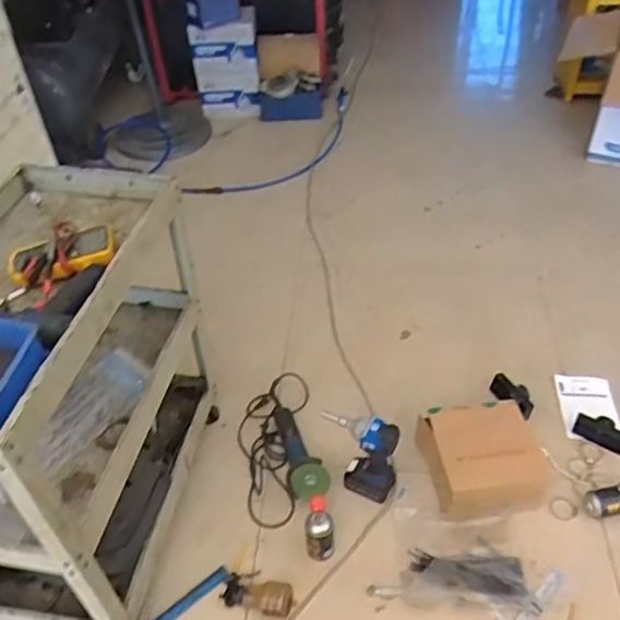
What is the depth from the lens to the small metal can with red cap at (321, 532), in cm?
138.5
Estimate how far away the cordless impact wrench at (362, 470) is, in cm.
149.8
